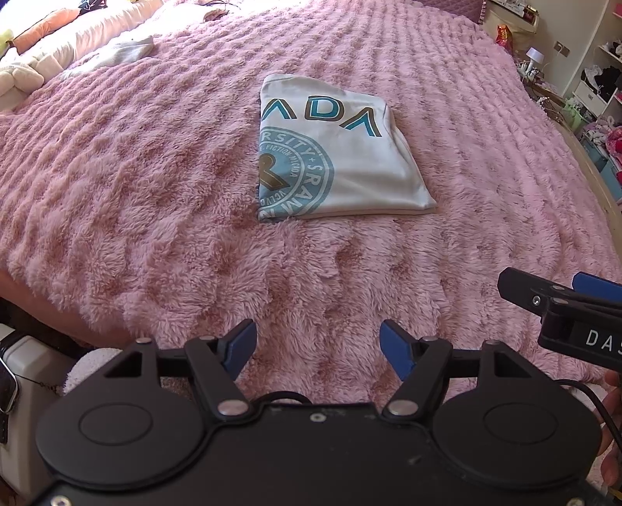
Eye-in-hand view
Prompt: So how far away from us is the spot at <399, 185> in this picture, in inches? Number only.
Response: 16

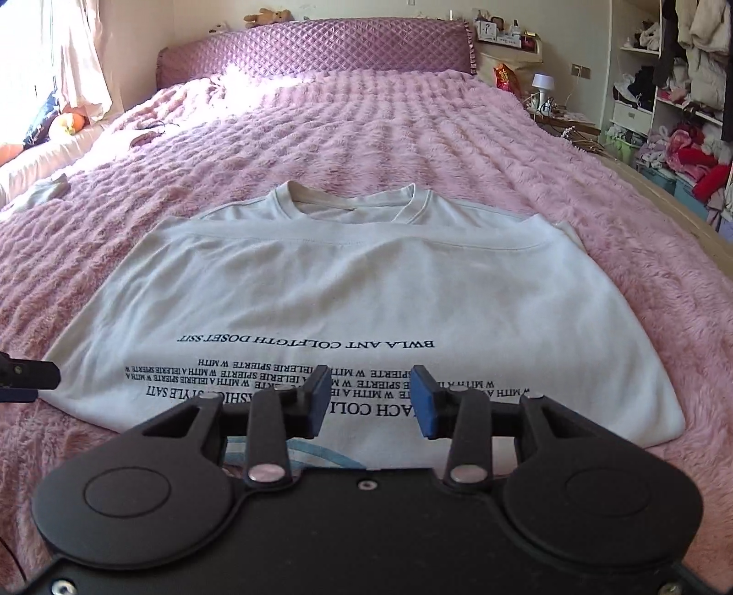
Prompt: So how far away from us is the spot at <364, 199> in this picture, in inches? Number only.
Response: 16

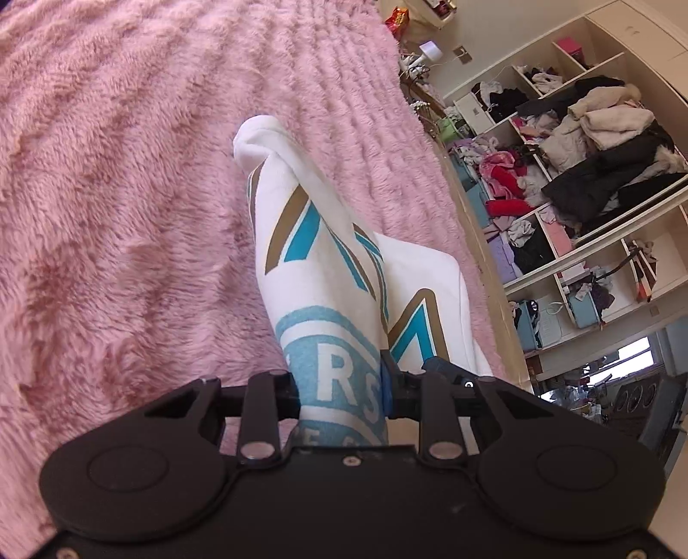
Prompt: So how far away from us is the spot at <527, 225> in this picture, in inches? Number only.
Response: 70

